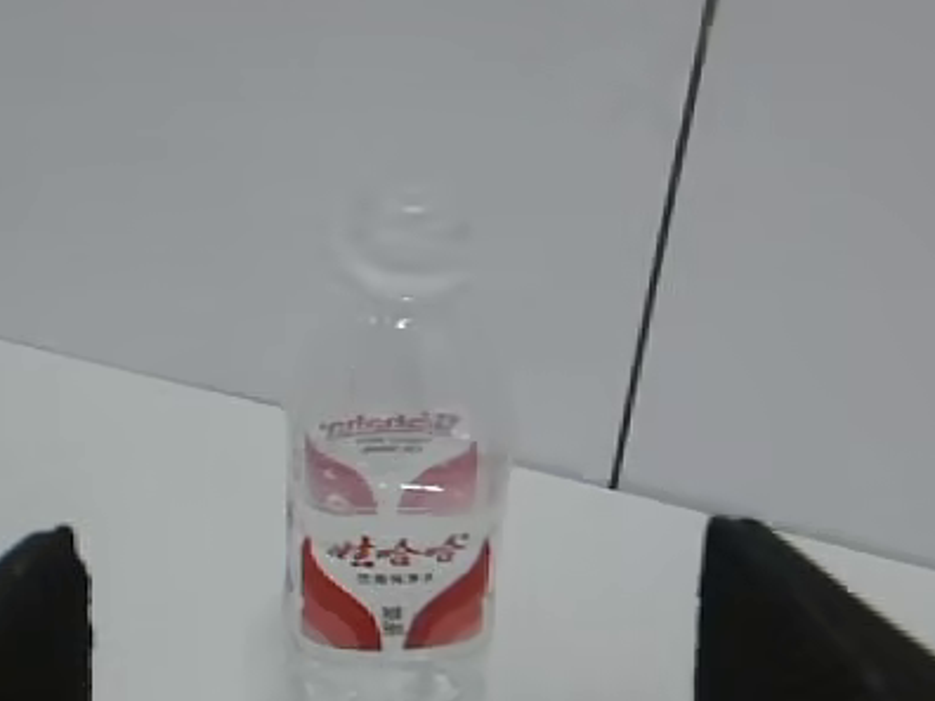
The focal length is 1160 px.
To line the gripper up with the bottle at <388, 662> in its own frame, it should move 0.002 m to the right and 0.132 m down.
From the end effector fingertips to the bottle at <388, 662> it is 0.203 m.
